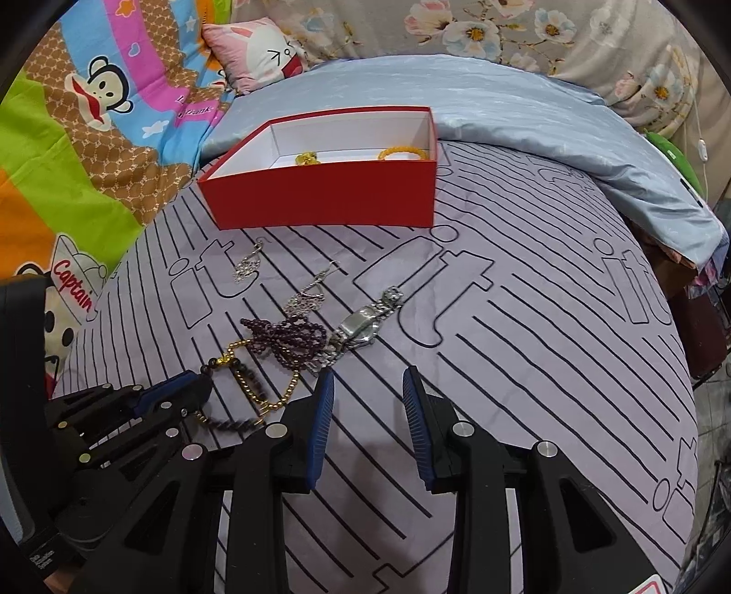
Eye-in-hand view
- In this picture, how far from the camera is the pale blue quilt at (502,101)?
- 43.0 cm
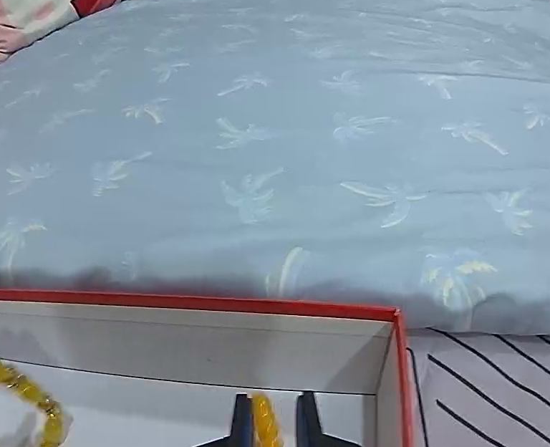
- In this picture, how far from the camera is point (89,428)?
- 19.1 cm
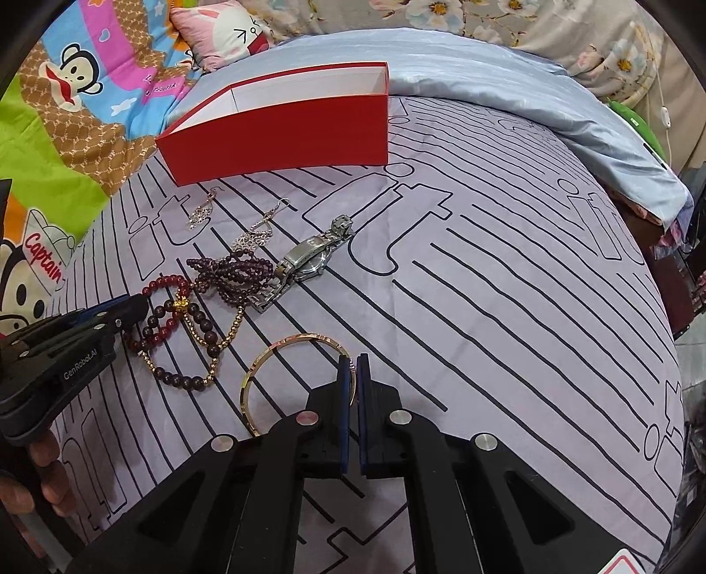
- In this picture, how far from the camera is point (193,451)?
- 11.0 cm
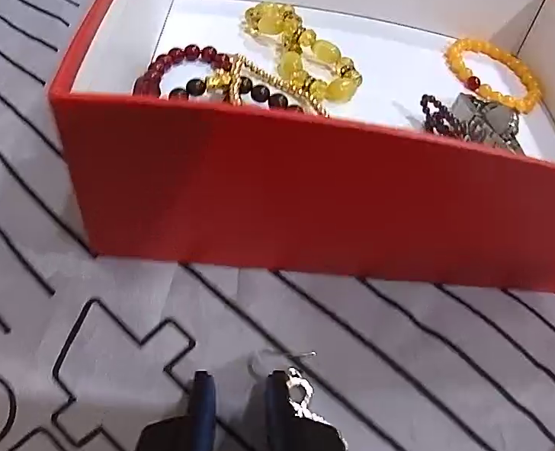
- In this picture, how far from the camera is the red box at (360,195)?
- 11.7 cm
